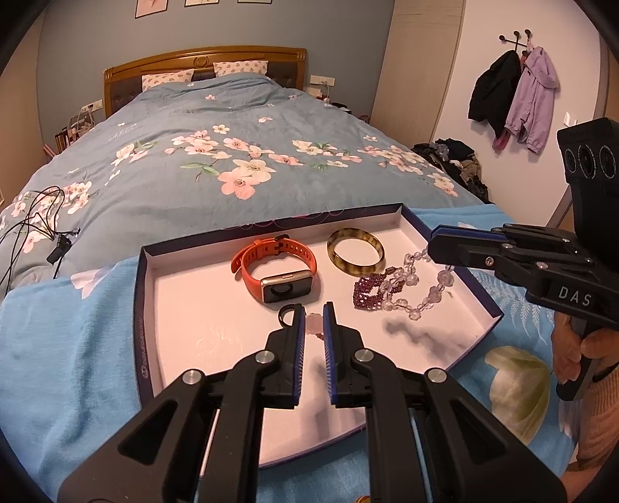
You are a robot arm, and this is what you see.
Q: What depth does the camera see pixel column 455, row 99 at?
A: around 1327 millimeters
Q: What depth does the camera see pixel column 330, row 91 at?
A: around 2001 millimeters
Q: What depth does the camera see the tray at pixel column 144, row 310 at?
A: around 148 millimeters
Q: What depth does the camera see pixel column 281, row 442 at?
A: around 114 millimeters
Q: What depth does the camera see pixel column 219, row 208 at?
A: around 376 millimeters
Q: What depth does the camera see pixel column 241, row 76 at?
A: around 1363 millimeters
